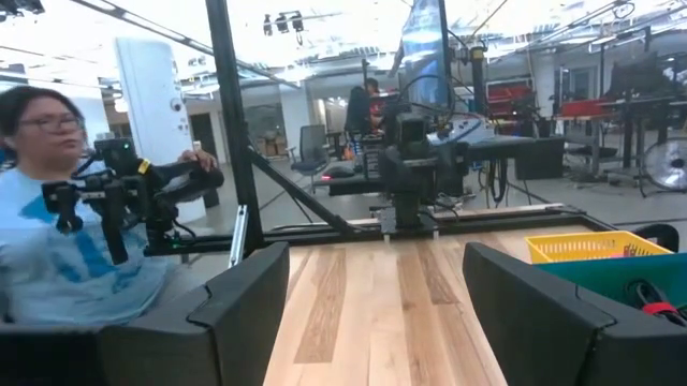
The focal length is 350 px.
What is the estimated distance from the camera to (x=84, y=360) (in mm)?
36

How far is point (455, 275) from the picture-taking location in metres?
0.580

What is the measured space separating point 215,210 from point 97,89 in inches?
88.16

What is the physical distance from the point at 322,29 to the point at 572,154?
11.320ft

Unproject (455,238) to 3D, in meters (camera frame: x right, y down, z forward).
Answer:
(0.235, 0.092, 0.743)

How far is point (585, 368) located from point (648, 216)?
3945 mm

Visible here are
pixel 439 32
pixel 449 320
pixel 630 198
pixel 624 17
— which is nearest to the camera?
pixel 449 320

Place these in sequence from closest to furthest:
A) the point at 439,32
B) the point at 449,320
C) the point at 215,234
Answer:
the point at 449,320 < the point at 215,234 < the point at 439,32

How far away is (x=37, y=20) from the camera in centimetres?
377.8

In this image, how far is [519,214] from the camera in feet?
2.644

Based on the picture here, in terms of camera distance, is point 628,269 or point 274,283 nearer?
point 274,283

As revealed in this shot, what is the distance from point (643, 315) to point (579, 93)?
5.144 m

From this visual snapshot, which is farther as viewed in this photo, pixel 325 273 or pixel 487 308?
pixel 325 273

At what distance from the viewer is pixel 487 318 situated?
0.093 meters

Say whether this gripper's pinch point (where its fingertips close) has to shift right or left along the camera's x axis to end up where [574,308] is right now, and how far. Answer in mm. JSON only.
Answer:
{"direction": "right", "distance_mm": 33}

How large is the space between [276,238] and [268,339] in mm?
758

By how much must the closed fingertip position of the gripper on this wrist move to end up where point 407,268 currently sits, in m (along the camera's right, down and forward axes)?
(0.101, 0.113, 0.518)

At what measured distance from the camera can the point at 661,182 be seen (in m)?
3.589

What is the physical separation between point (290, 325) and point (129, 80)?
3.810 meters

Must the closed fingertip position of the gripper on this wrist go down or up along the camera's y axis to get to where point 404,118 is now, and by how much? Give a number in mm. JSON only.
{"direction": "up", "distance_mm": 155}

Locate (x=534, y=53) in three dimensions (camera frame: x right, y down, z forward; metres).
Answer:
(2.301, -1.734, 4.220)

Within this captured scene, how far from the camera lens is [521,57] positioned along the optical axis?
13.881 ft

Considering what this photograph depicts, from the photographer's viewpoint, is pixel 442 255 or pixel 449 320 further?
pixel 442 255

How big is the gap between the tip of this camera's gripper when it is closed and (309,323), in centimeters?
41.3

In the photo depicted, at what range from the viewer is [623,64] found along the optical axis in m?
4.030

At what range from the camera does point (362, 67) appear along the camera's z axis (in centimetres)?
437.6

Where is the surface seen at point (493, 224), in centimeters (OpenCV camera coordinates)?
(32.4, 6.4, 76.3)
